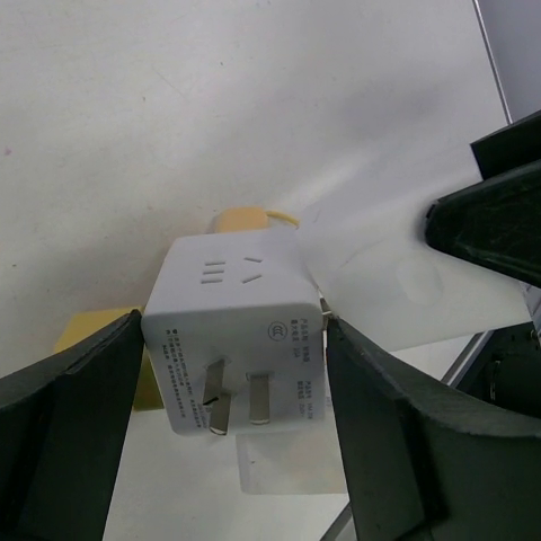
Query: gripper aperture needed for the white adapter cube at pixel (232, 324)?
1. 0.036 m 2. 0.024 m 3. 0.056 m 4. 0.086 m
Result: 3. 0.056 m
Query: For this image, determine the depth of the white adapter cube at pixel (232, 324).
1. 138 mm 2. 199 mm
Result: 1. 138 mm
